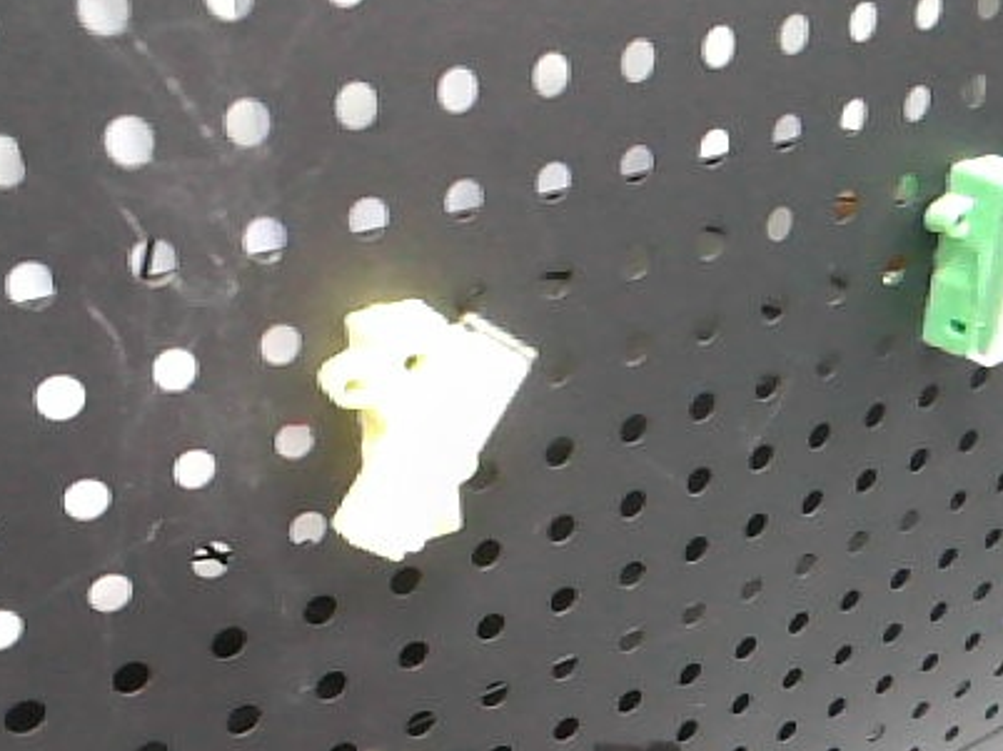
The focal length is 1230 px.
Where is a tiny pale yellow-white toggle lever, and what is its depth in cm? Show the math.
Position in the image: (417, 425)
Edge pixels: (348, 542), (446, 320)
Apparent span = sqrt((446 - 348)^2 + (542 - 320)^2) = 243 px
True span: about 3.7 cm
Distance from the camera = focal length * true span / apparent span = 1230 * 3.7 / 243 = 18.7 cm
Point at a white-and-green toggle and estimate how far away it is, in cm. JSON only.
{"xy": [989, 258], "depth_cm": 23.7}
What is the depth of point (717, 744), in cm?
28.2
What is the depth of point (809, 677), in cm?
29.0
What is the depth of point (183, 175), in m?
0.167
